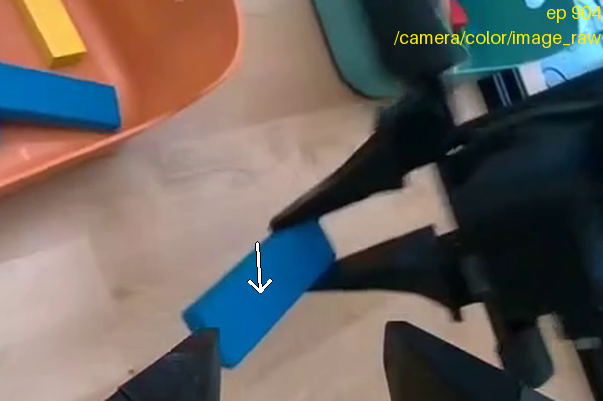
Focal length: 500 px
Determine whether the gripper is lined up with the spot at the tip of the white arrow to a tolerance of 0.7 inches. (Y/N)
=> N
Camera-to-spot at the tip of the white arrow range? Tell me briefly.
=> Around 8.6 inches.
